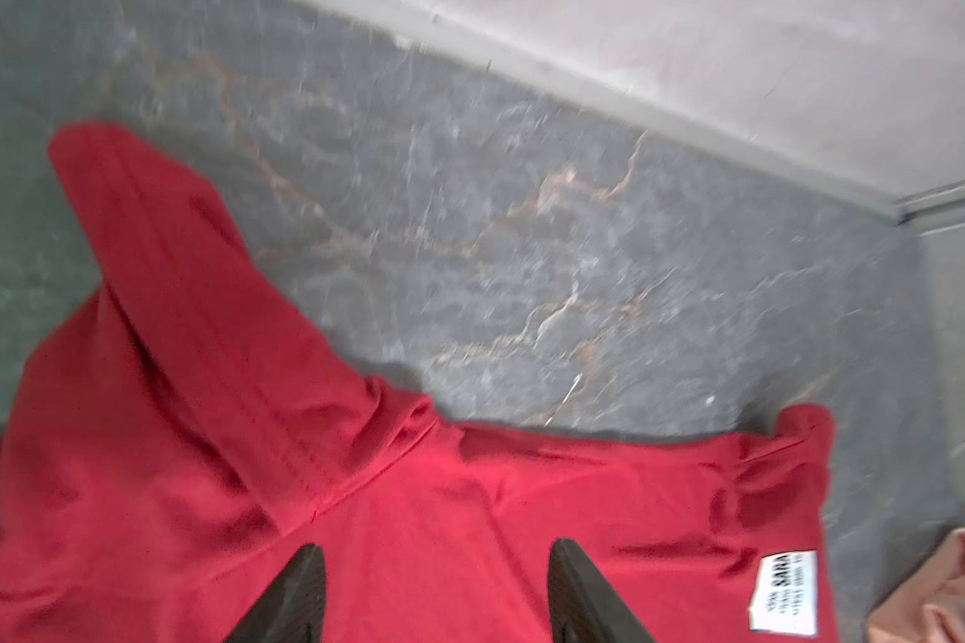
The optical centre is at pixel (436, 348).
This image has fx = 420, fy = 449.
### Tell me the x, y, z offset in inches from the gripper's fingertips to the white label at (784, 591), along camera axes x forward, y left, z up.
[6.1, -8.1, -3.6]

